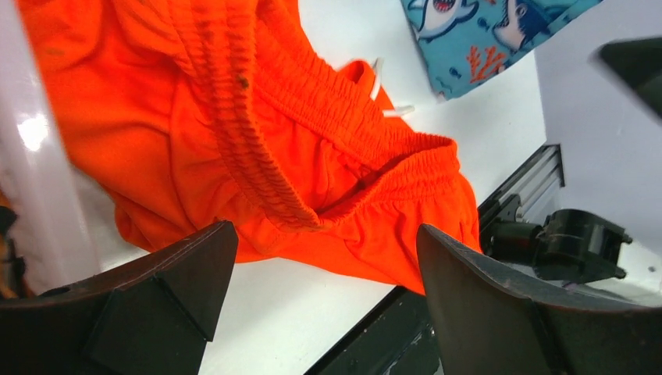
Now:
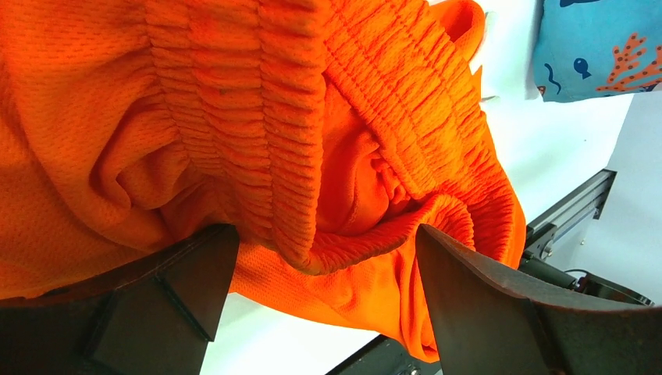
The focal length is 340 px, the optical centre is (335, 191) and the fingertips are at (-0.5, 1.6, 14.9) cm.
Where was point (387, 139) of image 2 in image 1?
[334, 139]
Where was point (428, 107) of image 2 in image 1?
[349, 116]
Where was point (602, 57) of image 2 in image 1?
[462, 63]
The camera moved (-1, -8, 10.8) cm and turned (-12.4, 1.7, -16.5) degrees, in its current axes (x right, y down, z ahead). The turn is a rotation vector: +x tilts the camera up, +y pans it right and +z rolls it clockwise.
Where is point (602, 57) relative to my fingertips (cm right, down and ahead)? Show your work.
Same point in image 1: (462, 63)
Lens distortion: small
With the camera's turn undone = (462, 63) rotated by (12.4, -1.7, 16.5) degrees = (508, 20)
Disparity in x = 508 − 602 = -94 px
Pixels from centre = 508 − 335 = 173 px
Depth = (focal length × move right − pixels from centre × move ahead) / disparity = (340 × (-1) − 173 × 10.8) / (-94) = (-340 − 1868.4) / (-94) = -2208.4 / (-94) = 23.5 cm
Right of the camera ≈ 18.7 cm
Down from the camera ≈ -9.4 cm
From the fingertips = (right, down, depth) − fingertips = (18.7, -9.4, 23.5) − (-0.5, 1.6, 14.9) = (19.2, -11.0, 8.6) cm
Between the fingers? no
